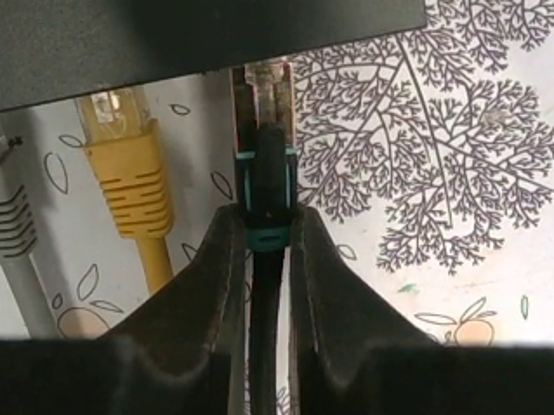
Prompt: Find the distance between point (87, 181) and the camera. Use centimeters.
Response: Roughly 14.8 cm.

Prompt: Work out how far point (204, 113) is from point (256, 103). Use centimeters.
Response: 2.0 cm

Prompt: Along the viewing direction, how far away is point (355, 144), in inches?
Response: 5.7 in or so.

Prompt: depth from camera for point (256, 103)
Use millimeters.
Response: Roughly 125 mm.

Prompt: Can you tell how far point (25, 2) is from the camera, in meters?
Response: Somewhere near 0.100 m.

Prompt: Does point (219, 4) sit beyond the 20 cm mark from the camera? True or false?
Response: False

